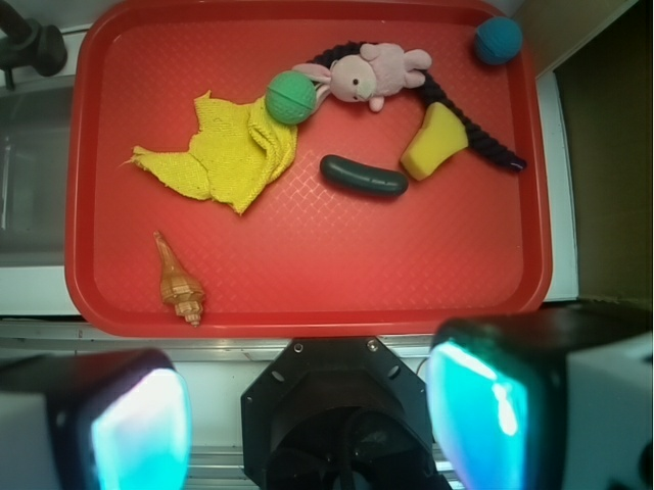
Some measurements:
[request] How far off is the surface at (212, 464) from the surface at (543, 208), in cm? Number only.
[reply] 35.4
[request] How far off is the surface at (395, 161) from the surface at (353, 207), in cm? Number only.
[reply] 5.5
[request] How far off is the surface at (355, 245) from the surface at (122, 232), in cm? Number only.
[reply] 19.9
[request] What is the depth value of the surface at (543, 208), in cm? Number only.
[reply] 27.6
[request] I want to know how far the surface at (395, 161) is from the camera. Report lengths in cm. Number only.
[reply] 28.9
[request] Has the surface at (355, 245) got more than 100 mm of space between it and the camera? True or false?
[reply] True
